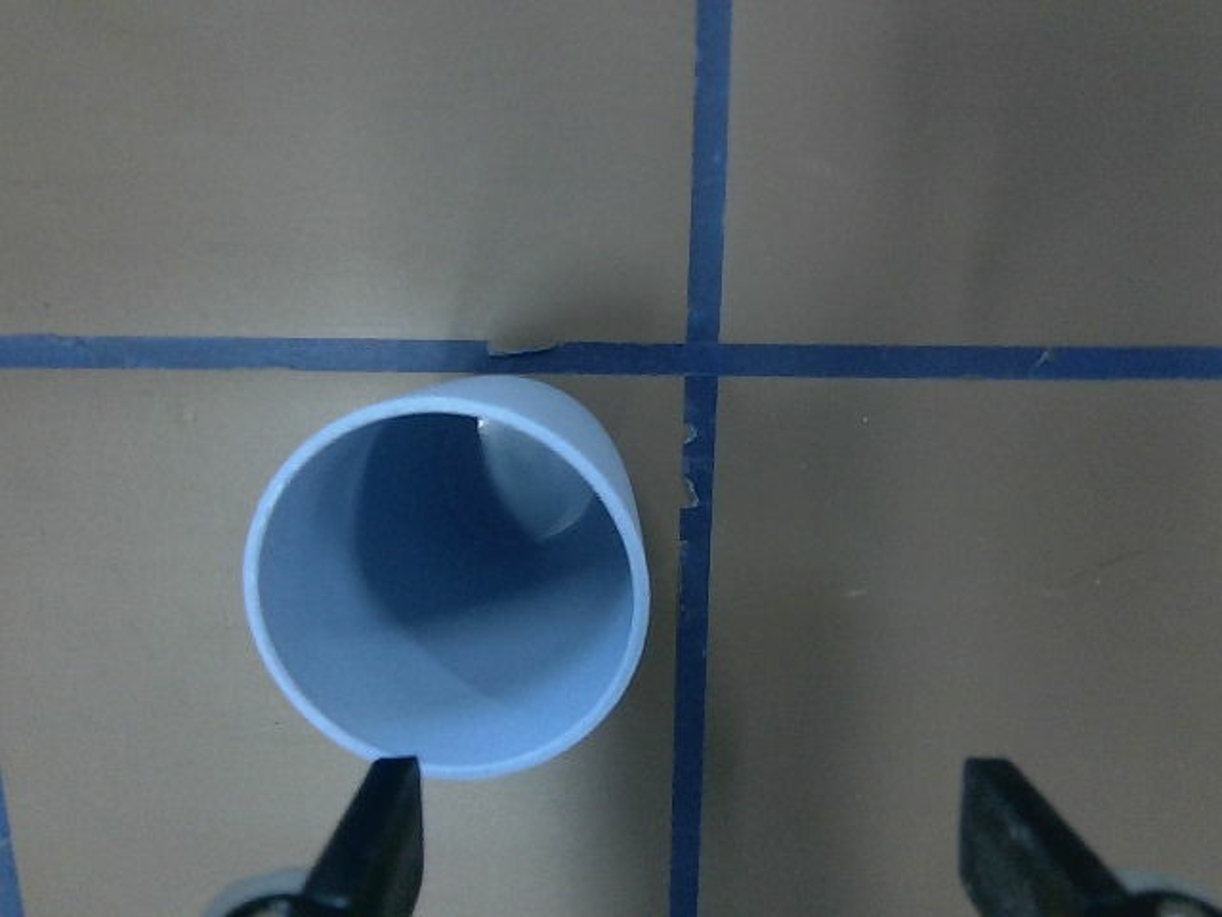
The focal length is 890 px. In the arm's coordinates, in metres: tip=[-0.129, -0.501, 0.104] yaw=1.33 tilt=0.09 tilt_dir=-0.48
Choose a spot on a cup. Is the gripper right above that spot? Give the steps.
Cup: pixel (447, 577)
Going straight down, the gripper lands at: (665, 567)
Error right in the image ≈ -0.064 m
Error up in the image ≈ 0.007 m
Image right, in the arm's axes = (cos(yaw), sin(yaw)) = (cos(1.33), sin(1.33)) = (0.238, 0.971)
Image up, in the arm's axes = (-sin(yaw), cos(yaw)) = (-0.971, 0.238)
Move = error right × image right + error up × image up = -0.064 × (0.238, 0.971) + 0.007 × (-0.971, 0.238) = (-0.022, -0.060) m
New position = tip + move = (-0.129, -0.501) + (-0.022, -0.060) = (-0.151, -0.561) m
Length of the move = √((-0.022)² + (-0.060)²) = 0.064 m
Lined up (within 0.02 m)? 0.064 ≥ 0.02, so no
